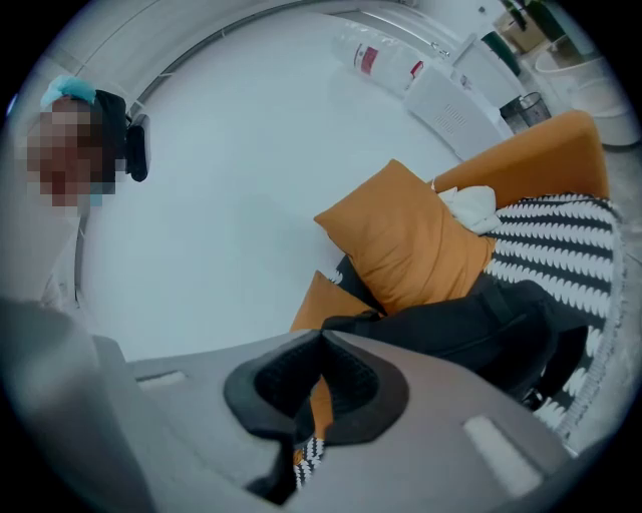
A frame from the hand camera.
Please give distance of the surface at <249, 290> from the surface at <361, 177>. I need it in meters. Around 0.711 m
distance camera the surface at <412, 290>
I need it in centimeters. Around 40.0 cm
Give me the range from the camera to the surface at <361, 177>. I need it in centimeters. Around 62.5 cm
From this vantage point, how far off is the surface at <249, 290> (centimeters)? Around 63.0 cm
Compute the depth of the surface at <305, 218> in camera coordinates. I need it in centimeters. Around 62.6 cm
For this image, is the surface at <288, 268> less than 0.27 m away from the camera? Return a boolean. False
